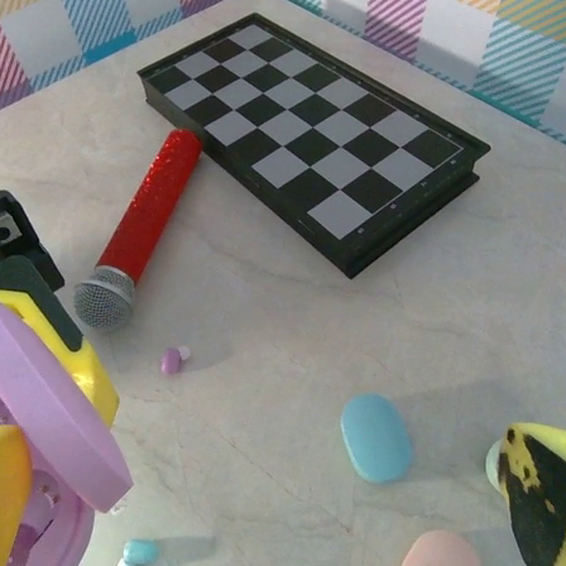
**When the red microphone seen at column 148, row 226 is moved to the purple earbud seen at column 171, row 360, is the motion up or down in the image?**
Down

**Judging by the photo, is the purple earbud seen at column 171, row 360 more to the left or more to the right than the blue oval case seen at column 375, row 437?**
Left

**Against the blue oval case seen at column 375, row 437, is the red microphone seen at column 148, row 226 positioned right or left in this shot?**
Left

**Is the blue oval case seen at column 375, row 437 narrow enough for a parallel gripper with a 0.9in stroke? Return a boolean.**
False

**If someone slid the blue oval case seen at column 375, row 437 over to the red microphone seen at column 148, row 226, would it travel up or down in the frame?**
Up

